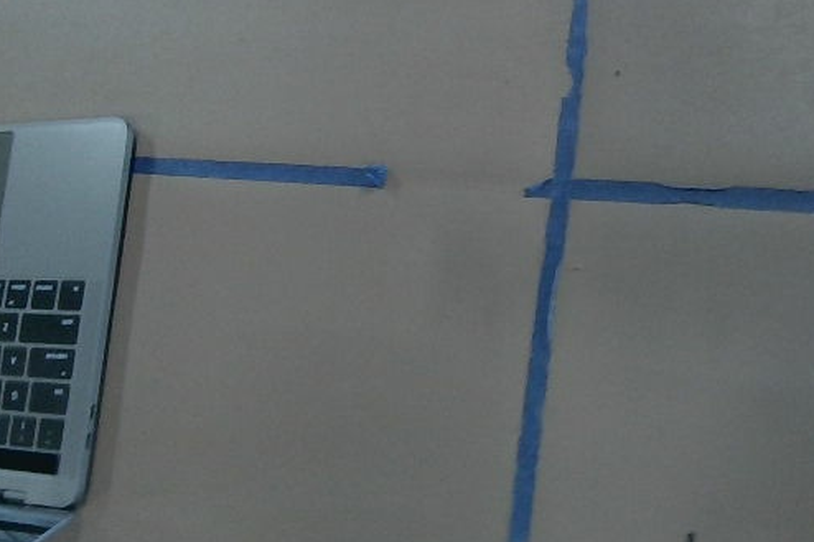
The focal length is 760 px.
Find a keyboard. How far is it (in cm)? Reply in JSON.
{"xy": [22, 322], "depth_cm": 42.1}
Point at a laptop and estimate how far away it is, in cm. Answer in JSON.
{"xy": [48, 183], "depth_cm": 43.6}
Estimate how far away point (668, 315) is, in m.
0.331
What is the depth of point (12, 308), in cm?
42.6
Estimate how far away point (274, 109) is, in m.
0.410
